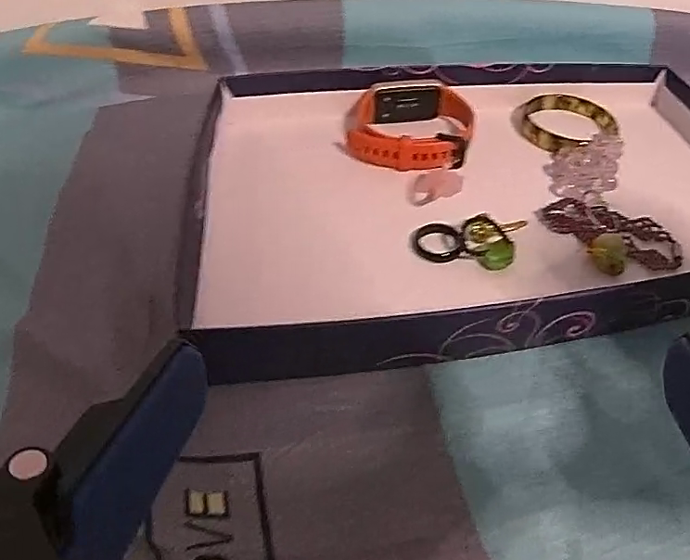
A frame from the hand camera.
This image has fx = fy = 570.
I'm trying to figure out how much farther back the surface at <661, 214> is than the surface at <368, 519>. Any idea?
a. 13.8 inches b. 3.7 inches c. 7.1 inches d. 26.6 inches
b
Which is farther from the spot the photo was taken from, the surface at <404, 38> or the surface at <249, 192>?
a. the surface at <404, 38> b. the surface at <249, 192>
a
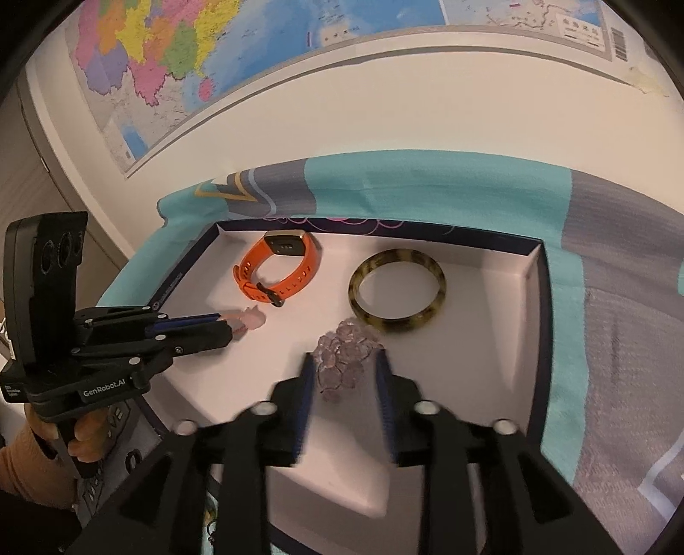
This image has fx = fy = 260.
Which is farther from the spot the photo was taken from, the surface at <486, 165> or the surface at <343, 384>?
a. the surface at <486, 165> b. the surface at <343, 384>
a
